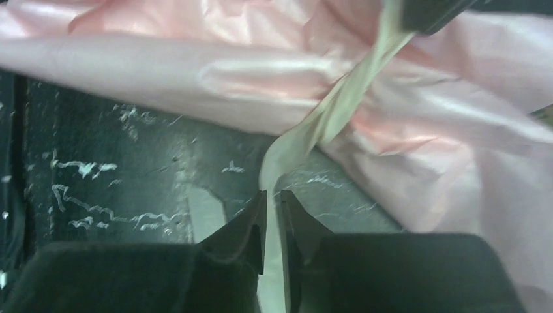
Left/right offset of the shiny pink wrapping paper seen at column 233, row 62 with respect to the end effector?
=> 2.2 centimetres to the left
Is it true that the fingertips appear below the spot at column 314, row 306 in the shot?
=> no
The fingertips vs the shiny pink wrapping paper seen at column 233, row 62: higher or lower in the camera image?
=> lower
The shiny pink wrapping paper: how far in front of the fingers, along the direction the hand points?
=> ~6.1 centimetres
